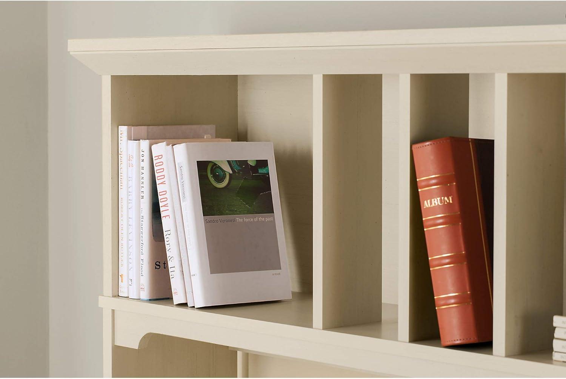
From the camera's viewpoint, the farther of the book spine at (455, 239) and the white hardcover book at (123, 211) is the white hardcover book.
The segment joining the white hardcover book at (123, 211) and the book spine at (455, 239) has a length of 51 cm.
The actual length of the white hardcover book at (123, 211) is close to 24 cm.
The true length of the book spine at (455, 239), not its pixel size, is 25 cm.
